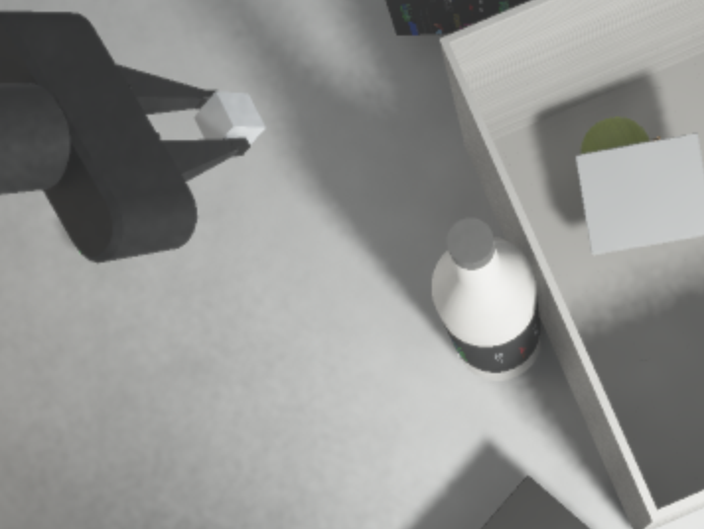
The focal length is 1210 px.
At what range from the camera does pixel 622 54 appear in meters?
1.028

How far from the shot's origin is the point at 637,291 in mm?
1041

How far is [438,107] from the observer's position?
44.20 inches

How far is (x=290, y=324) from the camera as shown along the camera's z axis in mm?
1092

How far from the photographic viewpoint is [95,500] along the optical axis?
108.1 centimetres

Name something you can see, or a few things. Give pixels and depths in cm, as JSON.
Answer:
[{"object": "cube", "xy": [229, 117], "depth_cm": 76.7}]
